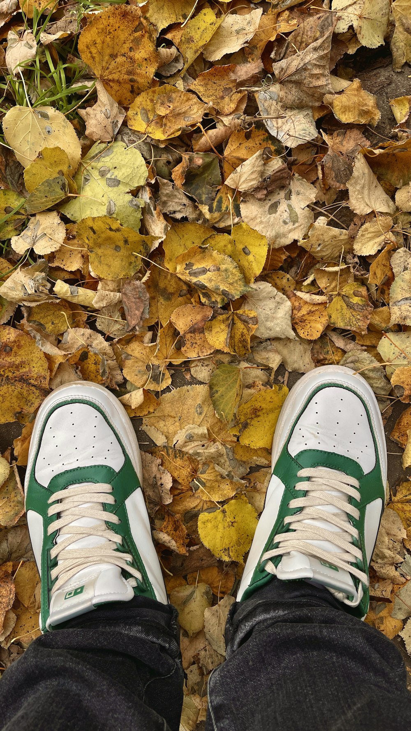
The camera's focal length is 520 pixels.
1. How much distance separates the camera from the white shoelace at column 315, row 512, in m?
The distance from the camera to the white shoelace at column 315, row 512 is 0.506 m.
2. How much distance separates the camera from the green and white sneaker at column 88, row 507, in m?
The distance from the camera to the green and white sneaker at column 88, row 507 is 0.517 m.
3. How much distance separates the camera from the green leaf at column 109, row 184, in m?
The distance from the camera to the green leaf at column 109, row 184 is 0.503 m.
4. How much distance separates the camera from pixel column 93, row 371, in m?
The distance from the camera to pixel column 93, row 371 is 0.534 m.
